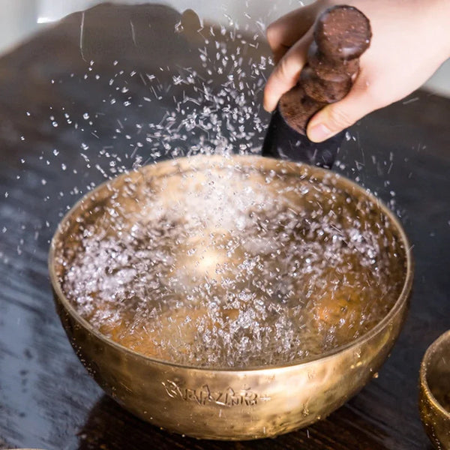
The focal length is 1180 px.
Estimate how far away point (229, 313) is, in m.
0.564
